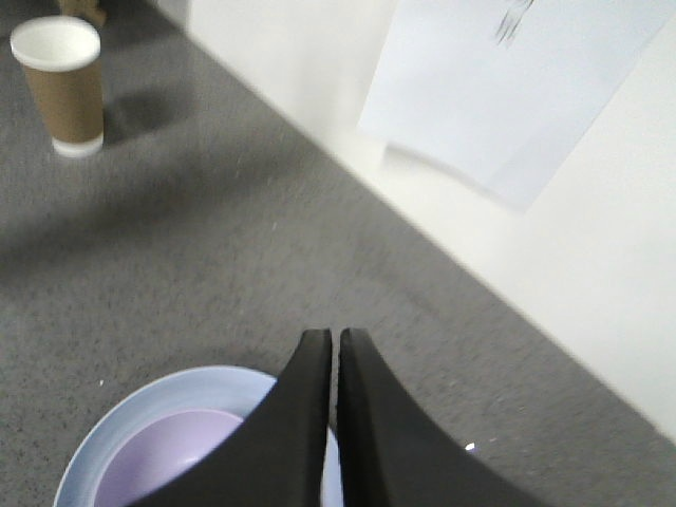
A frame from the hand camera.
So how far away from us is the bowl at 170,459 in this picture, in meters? 0.41 m
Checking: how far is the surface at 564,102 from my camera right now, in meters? 0.45 m
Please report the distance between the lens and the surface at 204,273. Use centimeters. 57 cm
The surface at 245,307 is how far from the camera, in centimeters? 55 cm
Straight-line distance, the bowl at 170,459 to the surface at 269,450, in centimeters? 39 cm
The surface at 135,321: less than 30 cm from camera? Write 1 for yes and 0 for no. 0
